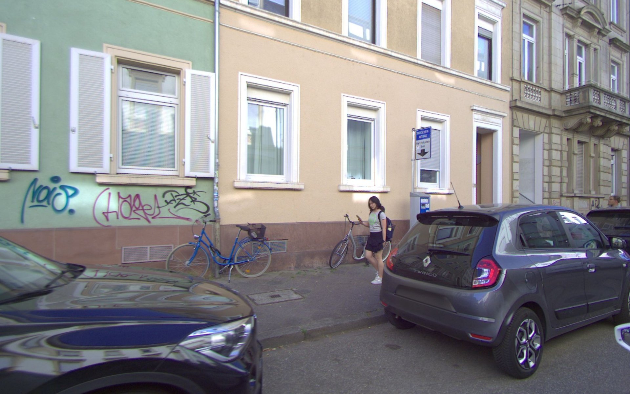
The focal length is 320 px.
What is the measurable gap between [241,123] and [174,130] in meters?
1.24

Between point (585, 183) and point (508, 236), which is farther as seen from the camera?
point (585, 183)

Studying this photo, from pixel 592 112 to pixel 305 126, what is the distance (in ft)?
37.8

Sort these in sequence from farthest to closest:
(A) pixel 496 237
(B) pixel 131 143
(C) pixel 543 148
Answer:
(C) pixel 543 148 > (B) pixel 131 143 > (A) pixel 496 237

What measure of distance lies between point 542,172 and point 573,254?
33.6 ft

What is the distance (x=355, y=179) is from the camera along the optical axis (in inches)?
316

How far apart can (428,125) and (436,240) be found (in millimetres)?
4813

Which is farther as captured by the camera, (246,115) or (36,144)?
(246,115)

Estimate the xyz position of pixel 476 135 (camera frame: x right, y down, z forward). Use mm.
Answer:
(5643, -2161, 11445)

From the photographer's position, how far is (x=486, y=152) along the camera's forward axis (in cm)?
1089

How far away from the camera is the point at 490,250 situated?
9.90 feet

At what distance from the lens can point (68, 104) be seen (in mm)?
5007

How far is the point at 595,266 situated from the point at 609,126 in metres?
13.0

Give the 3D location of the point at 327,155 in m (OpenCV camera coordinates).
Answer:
(0.23, -0.97, 7.35)

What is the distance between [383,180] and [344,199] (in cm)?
125

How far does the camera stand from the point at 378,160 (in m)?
8.14

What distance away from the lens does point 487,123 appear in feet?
33.7

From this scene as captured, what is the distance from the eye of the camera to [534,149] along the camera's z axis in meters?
12.0

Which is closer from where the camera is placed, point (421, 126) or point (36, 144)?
point (36, 144)

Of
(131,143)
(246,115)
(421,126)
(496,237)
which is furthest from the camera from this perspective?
(421,126)

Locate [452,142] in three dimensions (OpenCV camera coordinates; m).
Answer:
(3.98, -1.61, 9.51)

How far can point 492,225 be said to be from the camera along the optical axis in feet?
10.4

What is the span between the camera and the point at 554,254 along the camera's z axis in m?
3.23
